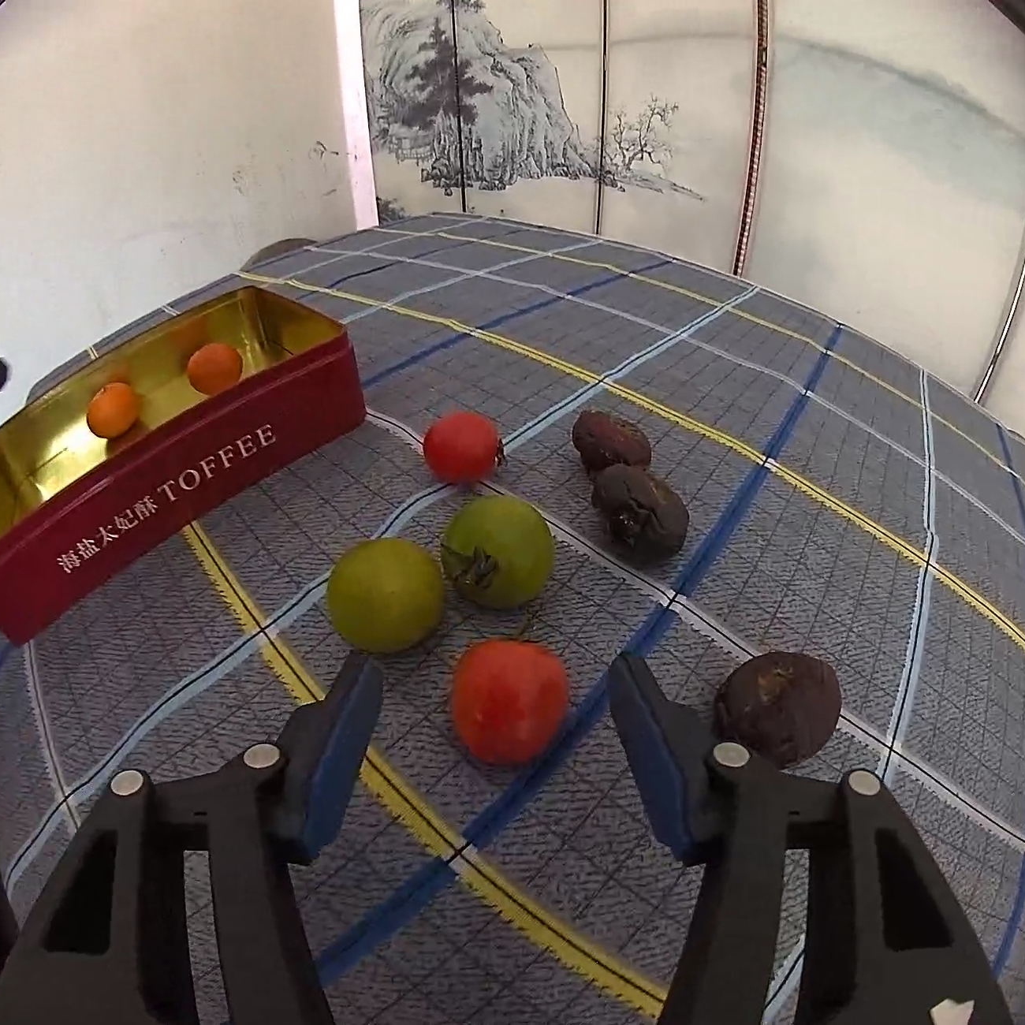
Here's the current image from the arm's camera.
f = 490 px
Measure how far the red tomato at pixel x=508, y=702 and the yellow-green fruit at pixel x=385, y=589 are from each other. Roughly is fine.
5 centimeters.
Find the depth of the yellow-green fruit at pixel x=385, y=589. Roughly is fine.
14 centimeters.
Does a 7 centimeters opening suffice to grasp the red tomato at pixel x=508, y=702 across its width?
Yes.
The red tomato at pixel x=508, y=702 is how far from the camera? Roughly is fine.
12 centimeters.
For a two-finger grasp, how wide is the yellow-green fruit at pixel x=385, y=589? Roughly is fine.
4 centimeters.
